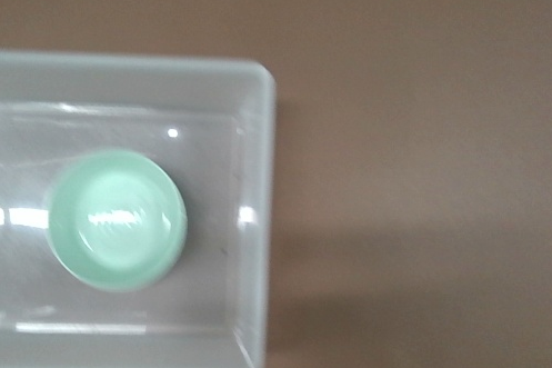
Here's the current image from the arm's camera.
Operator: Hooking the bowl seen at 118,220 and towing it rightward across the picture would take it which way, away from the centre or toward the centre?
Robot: Toward the centre.
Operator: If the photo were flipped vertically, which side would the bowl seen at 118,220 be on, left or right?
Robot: Left.
